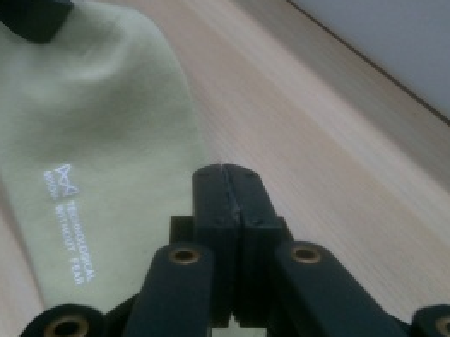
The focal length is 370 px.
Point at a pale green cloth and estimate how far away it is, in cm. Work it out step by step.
Position in the image: (93, 134)
Opposite edges: (1, 181), (194, 116)
Span in pixels = sqrt((194 - 1)^2 + (181 - 116)^2) = 204 px
Physical span: about 8.7 cm
Depth = focal length * physical span / span in pixels = 370 * 8.7 / 204 = 15.8 cm
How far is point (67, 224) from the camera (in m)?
0.14
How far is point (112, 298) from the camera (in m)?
0.12
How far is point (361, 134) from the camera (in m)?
0.18
